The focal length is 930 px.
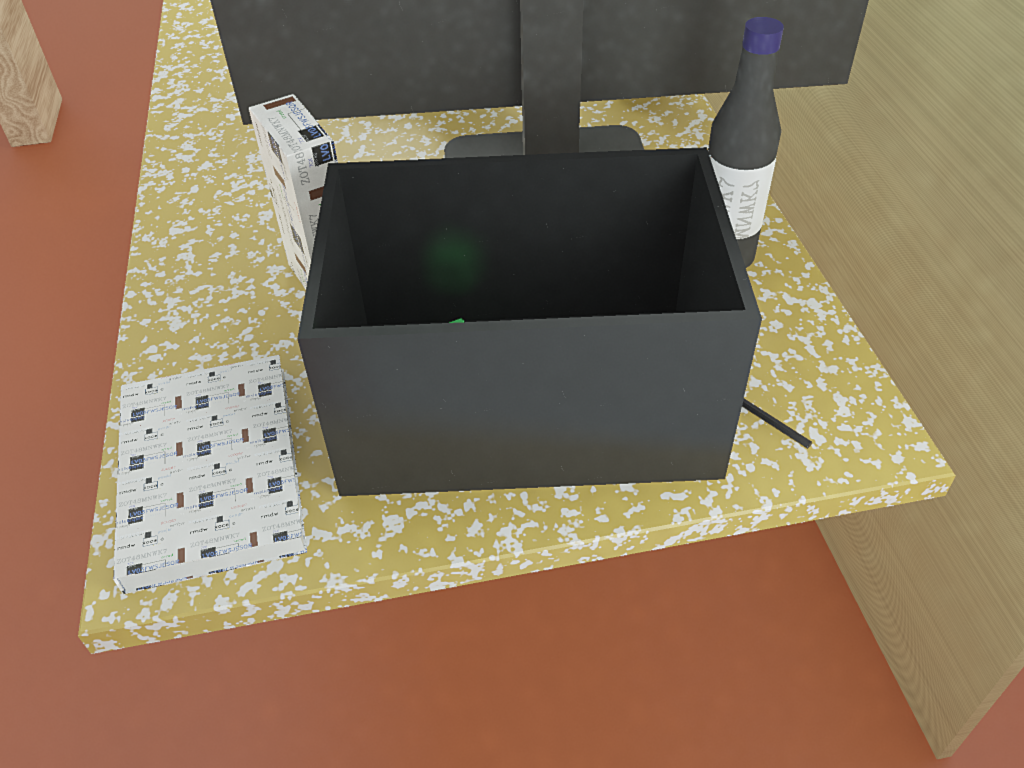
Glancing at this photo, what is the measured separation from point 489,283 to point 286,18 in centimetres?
30.9

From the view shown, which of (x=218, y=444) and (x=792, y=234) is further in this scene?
(x=792, y=234)

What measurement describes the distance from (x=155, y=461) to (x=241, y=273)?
0.252m

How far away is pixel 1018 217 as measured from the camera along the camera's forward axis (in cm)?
88.8

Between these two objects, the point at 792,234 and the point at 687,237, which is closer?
the point at 687,237

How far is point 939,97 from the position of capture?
0.979 m

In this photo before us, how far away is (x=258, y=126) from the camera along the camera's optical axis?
78.9cm

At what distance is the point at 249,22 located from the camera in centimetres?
85.2

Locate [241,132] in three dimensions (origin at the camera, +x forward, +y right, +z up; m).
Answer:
(1.088, -0.315, 0.293)

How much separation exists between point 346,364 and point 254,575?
180 millimetres

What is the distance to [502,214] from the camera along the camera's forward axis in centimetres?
76.9

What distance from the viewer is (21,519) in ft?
4.927

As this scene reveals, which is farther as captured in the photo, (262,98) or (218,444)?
(262,98)

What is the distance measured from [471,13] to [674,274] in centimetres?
30.8

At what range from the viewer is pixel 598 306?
2.780 feet

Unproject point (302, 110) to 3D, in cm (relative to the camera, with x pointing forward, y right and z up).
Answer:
(78.8, -17.7, 23.1)

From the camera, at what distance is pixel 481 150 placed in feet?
3.386
